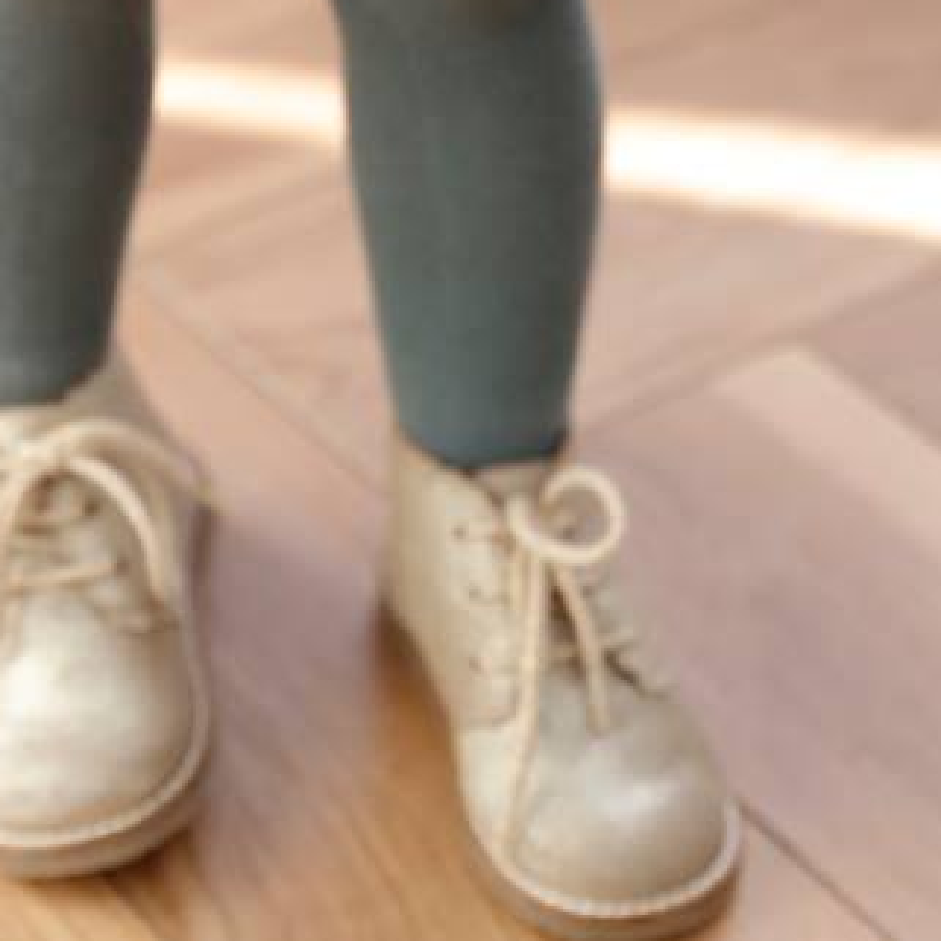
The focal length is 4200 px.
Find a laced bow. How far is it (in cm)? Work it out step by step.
Pixel: (567, 584)
Edges: (511, 828), (570, 464)
Span in pixels = sqrt((570 - 511)^2 + (828 - 464)^2) = 369 px
Real span ≈ 9.8 cm
Distance = focal length * real span / span in pixels = 4200 * 9.8 / 369 = 111.5 cm
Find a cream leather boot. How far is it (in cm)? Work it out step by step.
Pixel: (68, 628)
Edges: (68, 394), (74, 869)
Span in pixels = sqrt((74 - 68)^2 + (869 - 394)^2) = 475 px
Real span ≈ 12.8 cm
Distance = focal length * real span / span in pixels = 4200 * 12.8 / 475 = 113.2 cm
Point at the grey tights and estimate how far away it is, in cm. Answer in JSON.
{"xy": [86, 104], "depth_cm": 111.8}
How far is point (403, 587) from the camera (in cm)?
115.7
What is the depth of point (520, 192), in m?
1.098
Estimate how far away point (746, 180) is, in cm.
137.5
